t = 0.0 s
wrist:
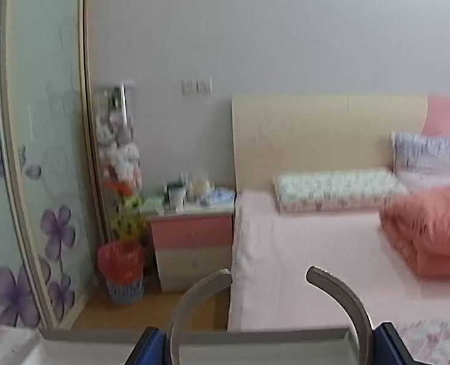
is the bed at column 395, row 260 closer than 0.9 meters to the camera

no

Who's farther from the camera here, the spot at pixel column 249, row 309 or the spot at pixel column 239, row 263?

The spot at pixel column 239, row 263 lies farther out.

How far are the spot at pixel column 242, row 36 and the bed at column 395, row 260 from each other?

Straight line: 1.56 meters.

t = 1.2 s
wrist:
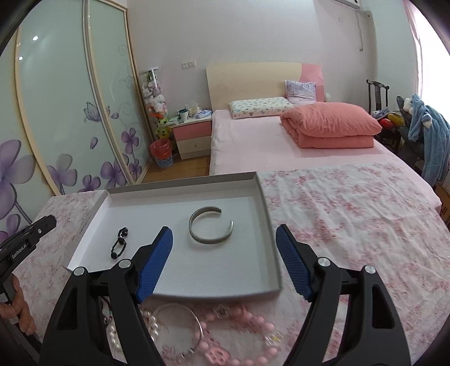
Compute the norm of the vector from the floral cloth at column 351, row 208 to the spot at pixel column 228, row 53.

Roughly 2.12 meters.

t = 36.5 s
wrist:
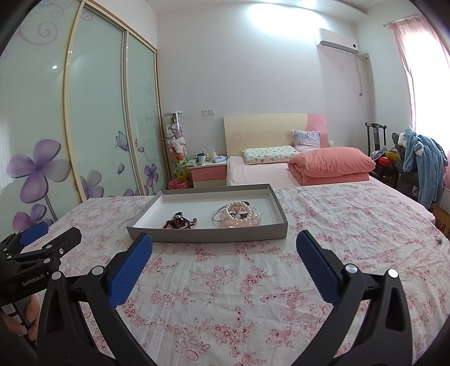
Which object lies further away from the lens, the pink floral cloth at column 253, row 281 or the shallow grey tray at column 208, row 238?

My answer is the shallow grey tray.

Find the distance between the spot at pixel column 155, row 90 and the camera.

It's 2.06 meters away.

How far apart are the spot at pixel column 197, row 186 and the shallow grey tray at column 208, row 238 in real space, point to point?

~1.92 meters

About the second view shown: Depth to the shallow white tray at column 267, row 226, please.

Around 0.22 meters.

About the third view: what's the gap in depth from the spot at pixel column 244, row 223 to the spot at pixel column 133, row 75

1.11 meters behind.

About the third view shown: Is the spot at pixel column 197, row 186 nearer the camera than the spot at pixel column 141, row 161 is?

no

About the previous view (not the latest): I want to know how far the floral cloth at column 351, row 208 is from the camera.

Approximately 0.23 meters.

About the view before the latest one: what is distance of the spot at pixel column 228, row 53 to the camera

Roughly 1.64 meters.

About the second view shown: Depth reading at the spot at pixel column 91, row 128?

Around 1.05 meters.

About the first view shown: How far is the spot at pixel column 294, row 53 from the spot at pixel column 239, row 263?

Around 1.38 meters, point to point.

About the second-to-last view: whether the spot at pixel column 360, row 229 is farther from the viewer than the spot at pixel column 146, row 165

no

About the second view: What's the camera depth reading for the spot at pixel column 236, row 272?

Roughly 0.19 meters from the viewpoint.

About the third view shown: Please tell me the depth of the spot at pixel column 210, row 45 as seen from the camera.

Maybe 1.91 meters.

